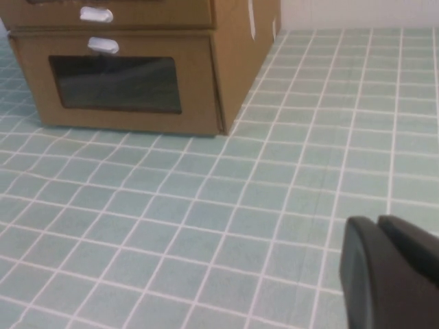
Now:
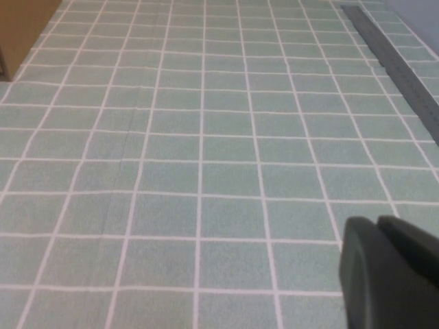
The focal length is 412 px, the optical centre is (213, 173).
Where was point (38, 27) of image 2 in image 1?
[248, 86]
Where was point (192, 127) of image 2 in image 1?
[380, 191]
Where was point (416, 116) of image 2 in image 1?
out of view
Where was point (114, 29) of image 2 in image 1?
[311, 85]
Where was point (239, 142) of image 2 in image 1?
[426, 212]
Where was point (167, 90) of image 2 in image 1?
[357, 151]
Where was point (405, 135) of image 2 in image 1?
out of view
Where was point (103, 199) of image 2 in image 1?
[299, 251]
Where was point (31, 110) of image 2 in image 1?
[243, 162]
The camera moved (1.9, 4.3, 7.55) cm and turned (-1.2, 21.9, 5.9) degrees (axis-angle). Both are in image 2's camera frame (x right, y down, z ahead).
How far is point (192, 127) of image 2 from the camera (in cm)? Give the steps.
In image 1: (380, 191)
Lens distortion: small
With the camera's turn undone = (380, 191) rotated by (1.2, -21.9, -5.9) degrees = (215, 173)
Disparity in y = 173 - 127 = 46 px
Pixels from centre = 173 - 173 = 0 px
Depth = (focal length * move down - pixels from centre * move ahead) / disparity = (412 * 4.3 - 0 * 7.55) / 46 = (1771.6 - 0) / 46 = 1771.6 / 46 = 38.5 cm
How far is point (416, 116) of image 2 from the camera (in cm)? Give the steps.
In image 1: out of view, so can't triangulate
Depth ~ 41.3 cm
